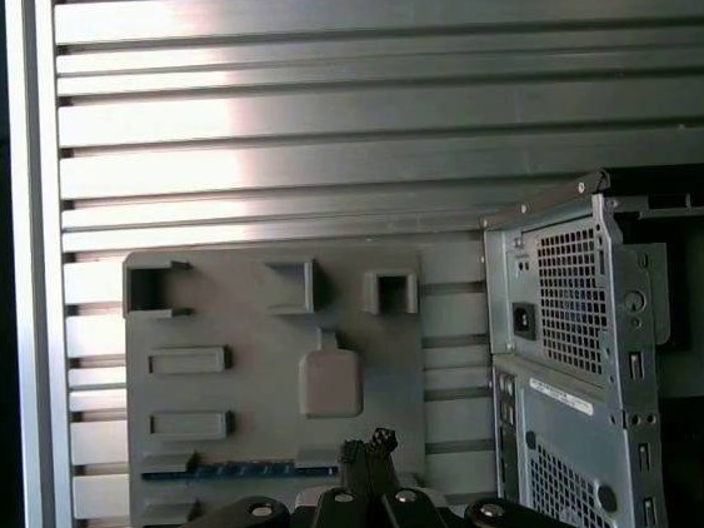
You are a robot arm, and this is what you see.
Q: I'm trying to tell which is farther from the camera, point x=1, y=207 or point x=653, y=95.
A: point x=1, y=207
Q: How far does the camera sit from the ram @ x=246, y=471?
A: about 34.5 cm
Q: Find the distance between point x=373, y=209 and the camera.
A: about 37.9 cm
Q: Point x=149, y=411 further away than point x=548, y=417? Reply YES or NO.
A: YES
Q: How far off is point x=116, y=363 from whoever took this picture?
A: about 36.3 cm
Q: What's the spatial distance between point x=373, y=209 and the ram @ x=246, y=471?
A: about 21.1 cm
